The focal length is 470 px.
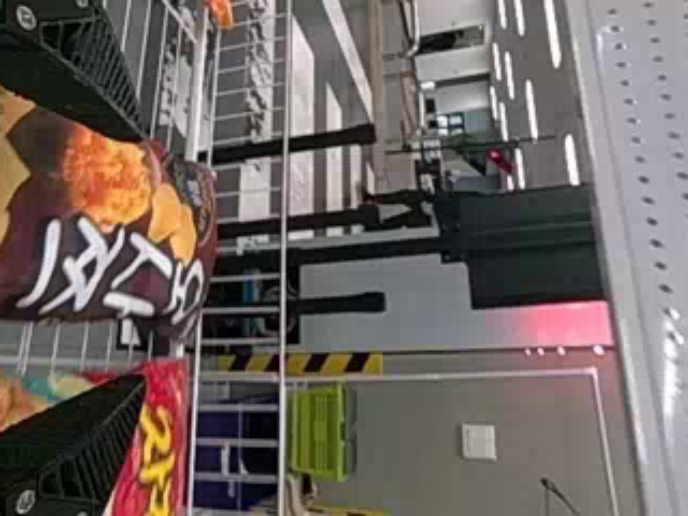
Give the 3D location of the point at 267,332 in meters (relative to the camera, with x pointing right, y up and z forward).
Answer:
(-0.358, -0.347, 2.173)

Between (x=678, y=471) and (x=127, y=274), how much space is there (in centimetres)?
35.7

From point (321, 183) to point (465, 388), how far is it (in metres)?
2.639

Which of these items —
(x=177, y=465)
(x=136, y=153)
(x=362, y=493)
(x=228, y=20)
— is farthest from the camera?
(x=362, y=493)

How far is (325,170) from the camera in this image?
426.8cm

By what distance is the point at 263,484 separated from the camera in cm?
159.3

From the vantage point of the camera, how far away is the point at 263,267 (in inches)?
62.49

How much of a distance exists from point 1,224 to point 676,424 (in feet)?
1.291

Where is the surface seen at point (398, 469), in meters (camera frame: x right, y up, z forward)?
(0.219, -0.855, 1.886)

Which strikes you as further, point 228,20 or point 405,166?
point 405,166

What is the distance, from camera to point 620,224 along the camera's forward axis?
1.110 feet

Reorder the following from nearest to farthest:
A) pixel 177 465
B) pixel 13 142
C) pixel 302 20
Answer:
1. pixel 13 142
2. pixel 177 465
3. pixel 302 20

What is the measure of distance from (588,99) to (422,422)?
68.15 inches

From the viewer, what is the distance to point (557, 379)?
1797 mm

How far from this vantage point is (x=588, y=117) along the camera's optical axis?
1.190 feet

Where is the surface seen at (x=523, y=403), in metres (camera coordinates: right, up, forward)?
(0.688, -0.559, 1.812)

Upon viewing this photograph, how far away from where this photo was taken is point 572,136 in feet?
18.599

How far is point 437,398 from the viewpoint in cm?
190.5

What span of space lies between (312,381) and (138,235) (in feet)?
5.153

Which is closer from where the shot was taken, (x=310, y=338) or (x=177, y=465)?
(x=177, y=465)

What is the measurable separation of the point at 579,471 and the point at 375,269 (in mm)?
1101

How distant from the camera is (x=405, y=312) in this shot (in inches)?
80.89

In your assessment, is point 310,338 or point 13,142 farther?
point 310,338
